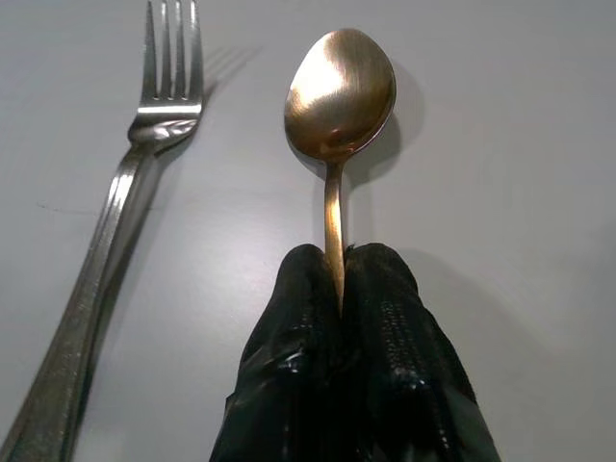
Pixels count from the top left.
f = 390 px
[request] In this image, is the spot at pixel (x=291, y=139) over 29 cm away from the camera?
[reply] no
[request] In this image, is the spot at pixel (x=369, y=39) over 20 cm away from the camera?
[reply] no
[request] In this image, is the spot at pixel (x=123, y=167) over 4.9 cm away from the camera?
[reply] yes
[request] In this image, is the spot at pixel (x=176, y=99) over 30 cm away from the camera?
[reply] no
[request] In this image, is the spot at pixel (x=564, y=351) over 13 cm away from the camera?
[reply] no
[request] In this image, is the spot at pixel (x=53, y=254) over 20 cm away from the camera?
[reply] no
